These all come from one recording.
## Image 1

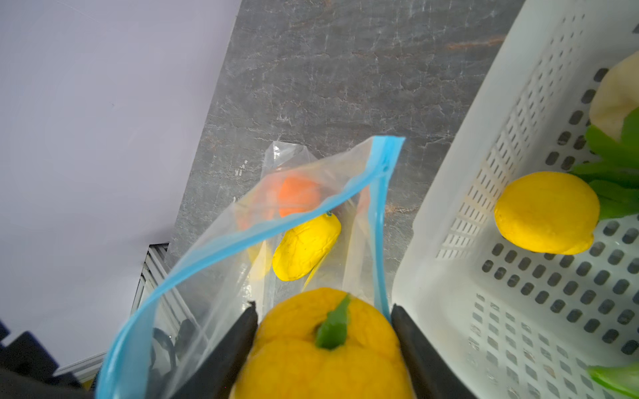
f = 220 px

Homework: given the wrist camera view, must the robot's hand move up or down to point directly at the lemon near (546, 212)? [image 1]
Up.
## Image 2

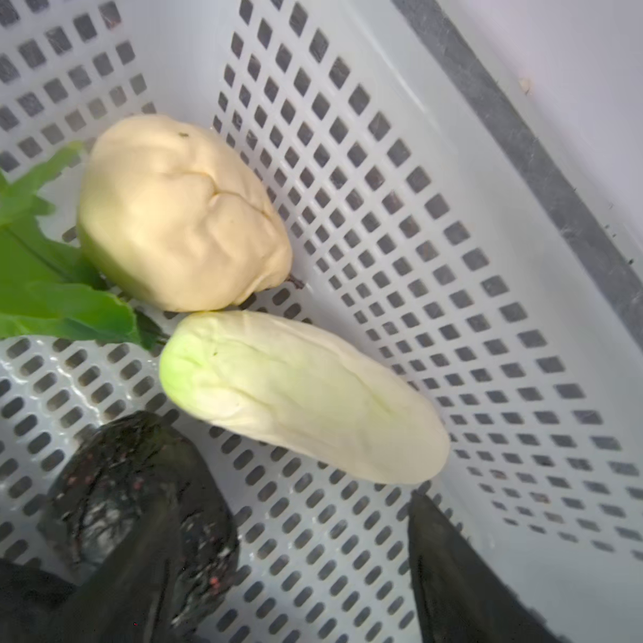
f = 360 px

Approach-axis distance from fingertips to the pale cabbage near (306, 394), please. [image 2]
Approximately 55 mm.
